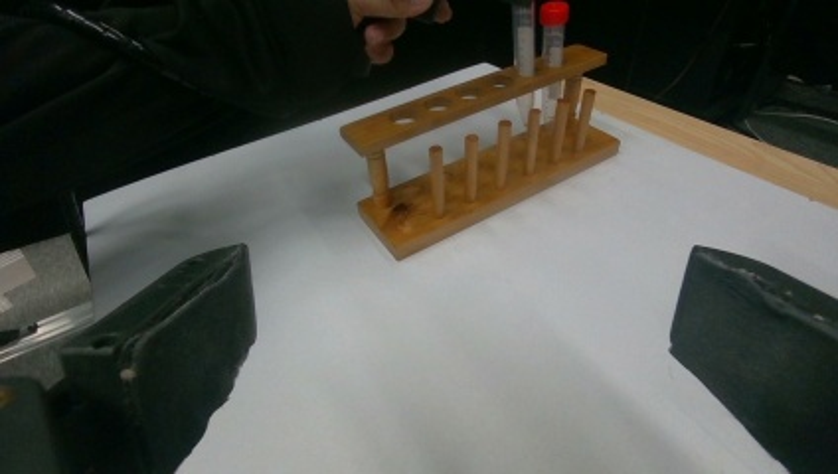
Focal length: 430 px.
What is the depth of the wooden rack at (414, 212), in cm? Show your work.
Physical size ≈ 19.1 cm
Opposite edges: (375, 191), (590, 112)
Apparent size = sqrt((590 - 375)^2 + (191 - 112)^2) = 229 px
Depth = focal length * physical size / apparent size = 430 * 19.1 / 229 = 35.9 cm
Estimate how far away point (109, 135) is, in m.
0.255
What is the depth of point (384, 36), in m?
0.291
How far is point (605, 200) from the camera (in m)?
0.355
